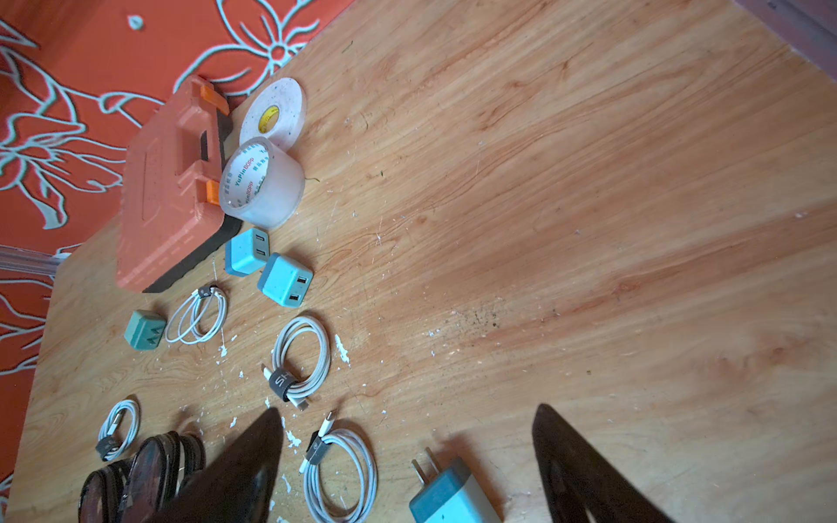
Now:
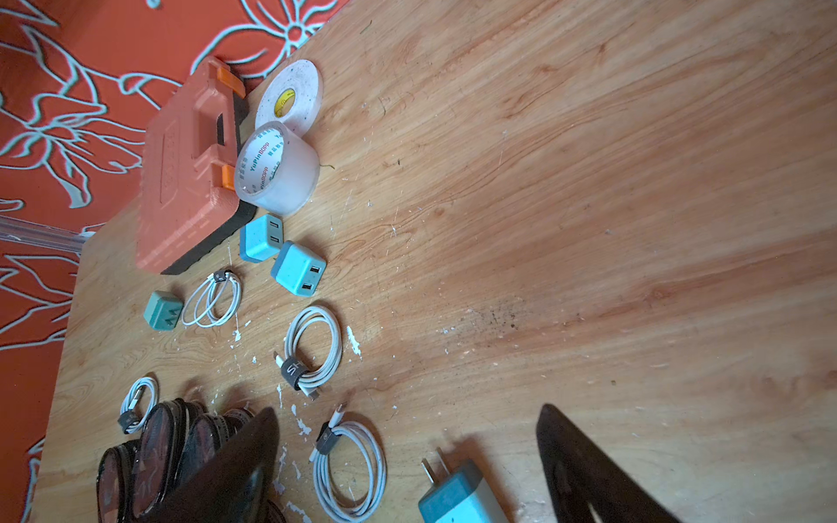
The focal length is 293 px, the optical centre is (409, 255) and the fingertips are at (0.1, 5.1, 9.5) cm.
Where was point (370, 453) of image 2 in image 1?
[361, 459]
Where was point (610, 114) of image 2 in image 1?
[575, 124]
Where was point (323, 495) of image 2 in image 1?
[314, 507]
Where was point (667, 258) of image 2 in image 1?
[631, 254]
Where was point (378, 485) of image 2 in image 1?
[369, 491]
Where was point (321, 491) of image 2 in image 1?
[312, 503]
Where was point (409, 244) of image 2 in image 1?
[394, 251]
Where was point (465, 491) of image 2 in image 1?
[454, 487]
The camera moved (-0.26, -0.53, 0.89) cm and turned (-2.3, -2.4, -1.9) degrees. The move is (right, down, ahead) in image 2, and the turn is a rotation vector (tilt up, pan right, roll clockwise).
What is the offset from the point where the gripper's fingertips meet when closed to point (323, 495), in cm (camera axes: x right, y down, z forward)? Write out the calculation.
Same point in image 1: (314, 507)
Lens distortion: small
Without the rotation = (314, 507) rotated by (2.3, 2.4, 1.9) degrees = (323, 481)
Parallax in y = 481 - 495 = -14 px
Pixels from centre = 481 - 255 = 226 px
Depth = (focal length × move down - pixels from centre × move ahead) / parallax = (293 × (-0.53) - 226 × 0.89) / (-14) = (-155.29 - 201.14) / (-14) = -356.43 / (-14) = 25.5 cm
Right of the camera ≈ -7.4 cm
Down from the camera ≈ 19.6 cm
Offset = (right, down, depth) - fingertips = (-7.4, 19.6, 25.5) - (0.1, 5.1, 9.5) = (-7.5, 14.5, 16.0) cm
Between the fingers? no
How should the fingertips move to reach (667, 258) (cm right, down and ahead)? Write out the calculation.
Same point in image 1: (631, 254)
Lens distortion: small
Without the rotation = (631, 254) rotated by (2.3, 2.4, 1.9) degrees = (651, 250)
Parallax in x = 651 - 667 = -16 px
Pixels from centre = 651 - 409 = 242 px
Depth = (focal length × move right - pixels from centre × move ahead) / parallax = (293 × (-0.26) - 242 × 0.89) / (-16) = (-76.18 - 215.38) / (-16) = -291.56 / (-16) = 18.2 cm
Right of the camera = (x - centre x) × depth / focal length = (667 - 409) × 18.2 / 293 = 16.0 cm
Down from the camera = (y - centre y) × depth / focal length = (258 - 255) × 18.2 / 293 = 0.2 cm
Offset = (right, down, depth) - fingertips = (16.0, 0.2, 18.2) - (0.1, 5.1, 9.5) = (15.9, -4.9, 8.7) cm
Between the fingers? no
